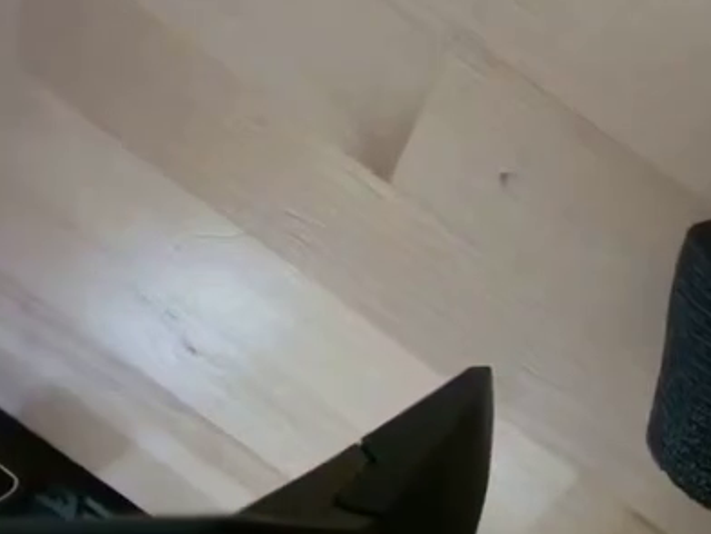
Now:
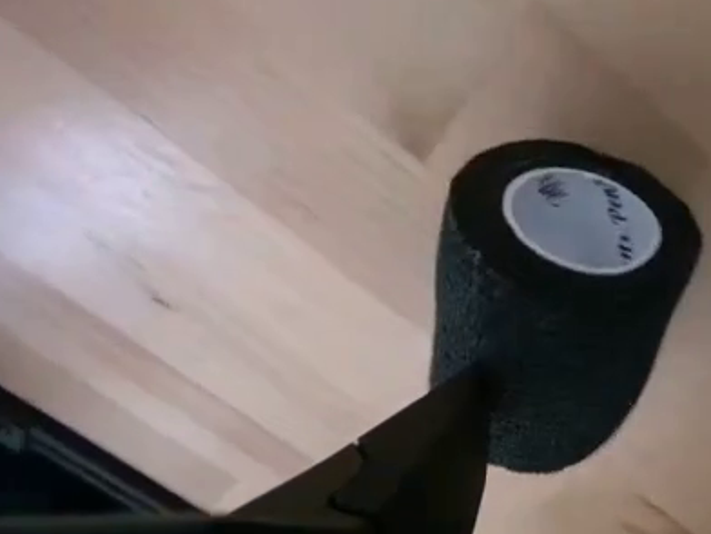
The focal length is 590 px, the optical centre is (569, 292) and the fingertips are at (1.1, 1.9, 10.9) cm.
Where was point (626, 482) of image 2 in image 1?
[616, 497]
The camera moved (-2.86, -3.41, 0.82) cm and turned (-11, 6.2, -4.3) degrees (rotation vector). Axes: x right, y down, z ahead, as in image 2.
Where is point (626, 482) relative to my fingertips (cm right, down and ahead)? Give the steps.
Match in image 1: (616, 497)
Lens distortion: small
Corrected for the turn = (616, 497) rotated by (11, -6.2, 4.3) degrees = (541, 377)
Parallax in y = 377 - 482 = -105 px
Pixels from centre = 377 - 292 = 85 px
Depth = (focal length · move down - pixels from centre · move ahead) / parallax = (590 · (-3.41) - 85 · 0.82) / (-105) = (-2011.9 - 69.7) / (-105) = -2081.6 / (-105) = 19.8 cm
Right of the camera = (x - centre x) · depth / focal length = (626 - 569) · 19.8 / 590 = 1.9 cm
Down from the camera = (y - centre y) · depth / focal length = (482 - 292) · 19.8 / 590 = 6.4 cm
From the fingertips = (right, down, depth) - fingertips = (1.9, 6.4, 19.8) - (1.1, 1.9, 10.9) = (0.8, 4.5, 8.9) cm
Between the fingers? no
